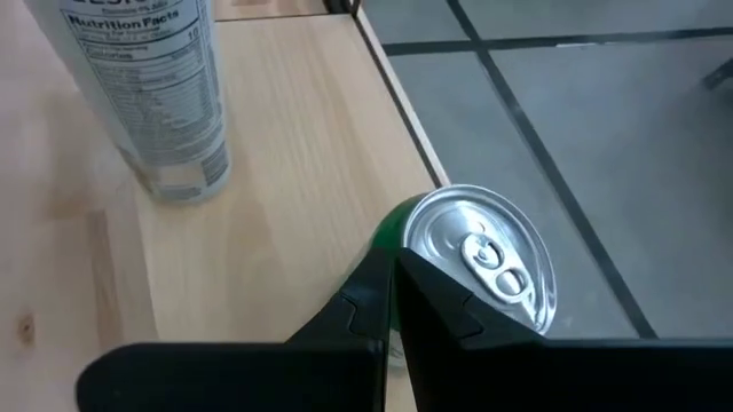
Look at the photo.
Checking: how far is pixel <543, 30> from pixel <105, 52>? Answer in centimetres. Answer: 218.7 cm
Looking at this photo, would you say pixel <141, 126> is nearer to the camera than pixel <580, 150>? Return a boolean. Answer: true
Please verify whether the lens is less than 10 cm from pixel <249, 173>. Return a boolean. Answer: false
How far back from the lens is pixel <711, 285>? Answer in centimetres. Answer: 141.7 cm
